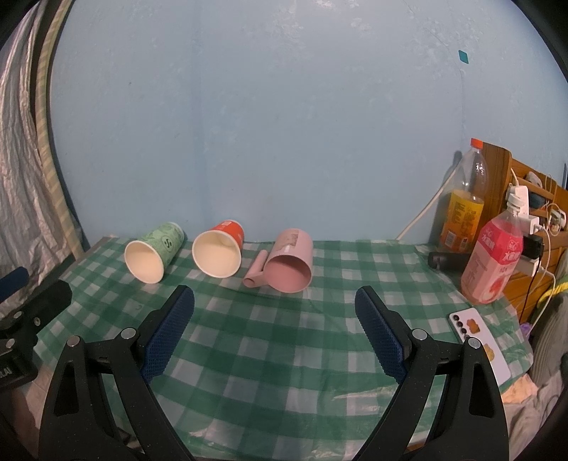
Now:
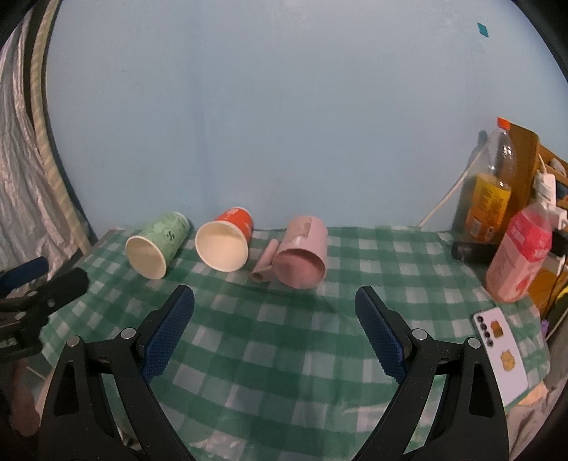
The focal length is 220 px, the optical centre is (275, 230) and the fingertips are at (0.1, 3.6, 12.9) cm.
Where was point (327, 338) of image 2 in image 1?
[314, 335]
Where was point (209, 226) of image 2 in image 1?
[205, 234]
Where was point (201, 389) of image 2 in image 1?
[199, 381]
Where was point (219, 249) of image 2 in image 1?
[213, 257]
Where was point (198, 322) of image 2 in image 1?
[195, 322]
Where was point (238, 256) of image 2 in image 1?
[230, 263]
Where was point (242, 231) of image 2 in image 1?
[236, 240]
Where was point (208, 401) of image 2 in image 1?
[207, 392]
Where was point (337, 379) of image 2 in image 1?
[325, 370]
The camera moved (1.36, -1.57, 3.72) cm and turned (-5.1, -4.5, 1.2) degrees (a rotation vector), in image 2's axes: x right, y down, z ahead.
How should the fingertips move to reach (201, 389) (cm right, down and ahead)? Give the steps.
Match in image 1: (199, 381)
Lens distortion: too large to triangulate
Estimated depth ≈ 18.5 cm
Right of the camera ≈ -8.2 cm
Down from the camera ≈ 17.5 cm
From the fingertips = (right, down, depth) - fingertips = (-8.2, 17.5, 18.5) - (0.1, 3.6, 12.9) = (-8.3, 13.9, 5.6) cm
Between the fingers? no
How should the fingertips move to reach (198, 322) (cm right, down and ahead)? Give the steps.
Match in image 1: (195, 322)
Lens distortion: noticeable, but triangulation still works here
Without the rotation = (195, 322) rotated by (5.1, 4.5, -1.2) degrees = (218, 299)
Parallax in y = 299 - 322 = -23 px
Pixels from centre = 299 - 230 = 69 px
Depth = (focal length · move down - pixels from centre · move ahead) / parallax = (220 · (-1.57) - 69 · 3.72) / (-23) = (-345.4 - 256.68) / (-23) = -602.08 / (-23) = 26.2 cm
Right of the camera ≈ -10.3 cm
Down from the camera ≈ 12.3 cm
From the fingertips = (right, down, depth) - fingertips = (-10.3, 12.3, 26.2) - (0.1, 3.6, 12.9) = (-10.4, 8.7, 13.3) cm
Between the fingers? no
